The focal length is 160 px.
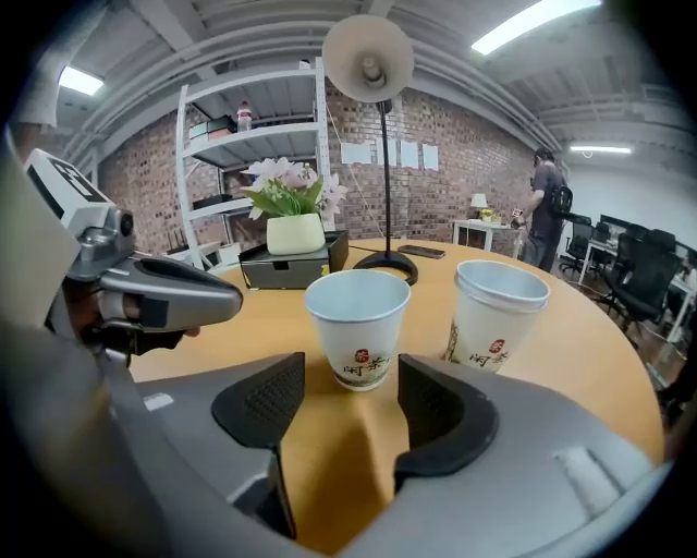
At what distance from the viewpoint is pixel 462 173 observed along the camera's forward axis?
5.409 feet

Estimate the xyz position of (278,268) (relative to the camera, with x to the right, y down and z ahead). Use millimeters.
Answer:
(-141, -13, 301)

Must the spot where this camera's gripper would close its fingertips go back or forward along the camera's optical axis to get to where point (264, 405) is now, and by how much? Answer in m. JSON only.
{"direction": "back", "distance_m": 0.052}

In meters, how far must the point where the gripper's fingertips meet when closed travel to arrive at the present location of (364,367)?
0.021

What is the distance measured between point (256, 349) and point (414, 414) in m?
0.180

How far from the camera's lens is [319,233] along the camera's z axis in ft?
1.093

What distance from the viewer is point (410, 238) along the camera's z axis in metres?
1.808

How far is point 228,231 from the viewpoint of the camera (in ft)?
4.421

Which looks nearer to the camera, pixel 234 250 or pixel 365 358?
pixel 365 358

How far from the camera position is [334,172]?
4.620ft

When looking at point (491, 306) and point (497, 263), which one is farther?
point (497, 263)

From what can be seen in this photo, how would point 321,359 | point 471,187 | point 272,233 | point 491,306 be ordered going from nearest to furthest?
point 491,306, point 321,359, point 272,233, point 471,187

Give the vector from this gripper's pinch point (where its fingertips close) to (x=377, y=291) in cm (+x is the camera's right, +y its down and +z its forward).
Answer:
(3.0, -3.8, 3.8)

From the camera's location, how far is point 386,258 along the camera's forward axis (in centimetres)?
40.3

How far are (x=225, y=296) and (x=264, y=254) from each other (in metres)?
0.264

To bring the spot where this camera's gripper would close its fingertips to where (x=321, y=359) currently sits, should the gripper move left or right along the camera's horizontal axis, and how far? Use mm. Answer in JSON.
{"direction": "left", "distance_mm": 24}

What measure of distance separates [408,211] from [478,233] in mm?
1259

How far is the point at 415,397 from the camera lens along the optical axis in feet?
0.251

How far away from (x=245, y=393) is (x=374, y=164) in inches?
71.95

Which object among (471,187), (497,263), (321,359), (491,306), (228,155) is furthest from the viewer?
(471,187)

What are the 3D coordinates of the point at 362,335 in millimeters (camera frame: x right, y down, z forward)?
(6, 35, 92)

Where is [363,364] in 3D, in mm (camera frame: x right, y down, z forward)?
(8, 62, 105)

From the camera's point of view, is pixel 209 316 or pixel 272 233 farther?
pixel 272 233

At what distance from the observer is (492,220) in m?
1.743

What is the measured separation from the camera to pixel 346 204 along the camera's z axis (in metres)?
1.544

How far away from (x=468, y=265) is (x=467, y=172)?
2453mm

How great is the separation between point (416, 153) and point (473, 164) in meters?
0.931
